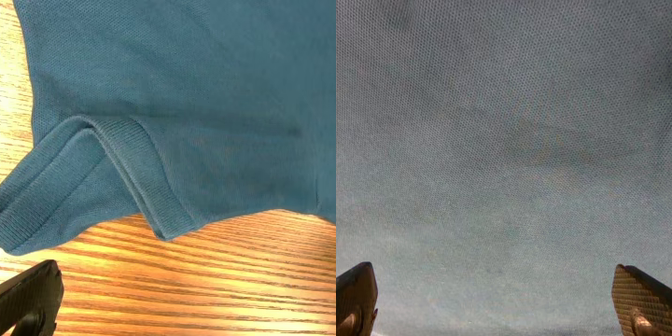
fingertip plane to the short sleeve seen at (71, 188) (inches)	2.7
the short sleeve seen at (71, 188) left or right of hand	left
